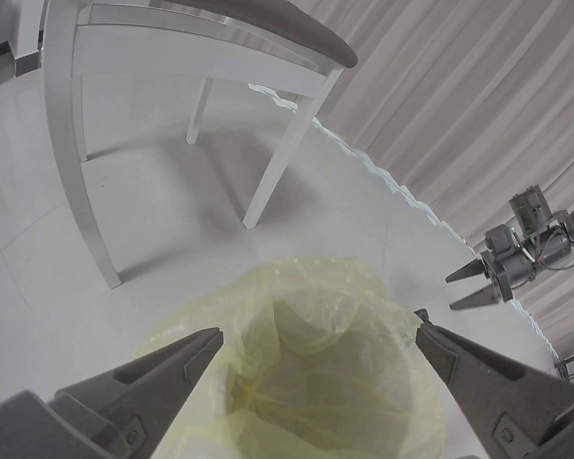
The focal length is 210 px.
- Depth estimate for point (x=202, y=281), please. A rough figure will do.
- approx. 16 in
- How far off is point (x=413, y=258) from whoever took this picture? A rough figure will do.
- approx. 32 in
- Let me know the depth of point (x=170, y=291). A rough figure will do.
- approx. 15 in
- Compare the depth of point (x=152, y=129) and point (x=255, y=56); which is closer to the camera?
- point (x=255, y=56)
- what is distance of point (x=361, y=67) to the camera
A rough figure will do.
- approx. 38 in
